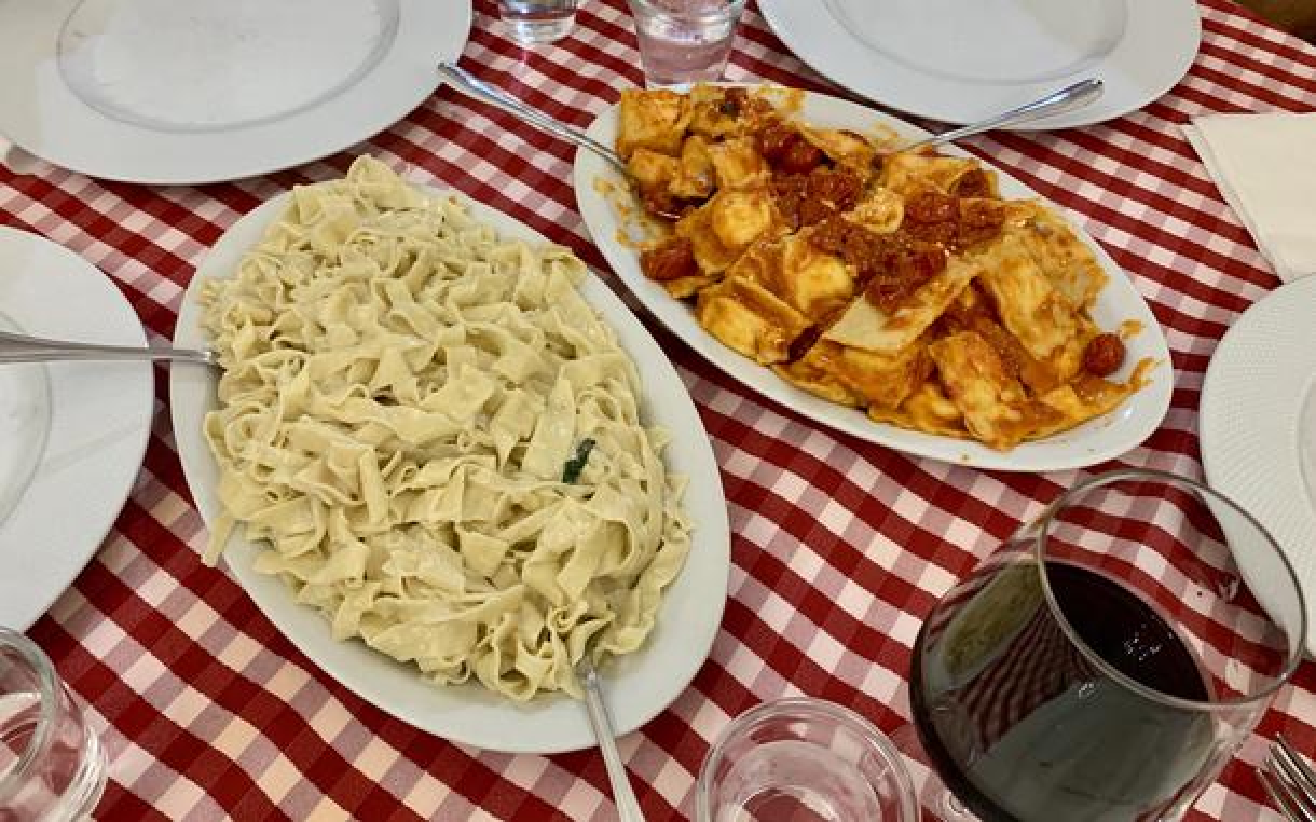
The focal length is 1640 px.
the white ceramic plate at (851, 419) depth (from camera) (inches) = 35.2
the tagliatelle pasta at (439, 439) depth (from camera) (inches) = 32.9
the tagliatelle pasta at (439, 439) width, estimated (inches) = 8.4
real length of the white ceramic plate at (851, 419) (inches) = 13.5
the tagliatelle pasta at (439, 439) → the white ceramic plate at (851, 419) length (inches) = 8.9
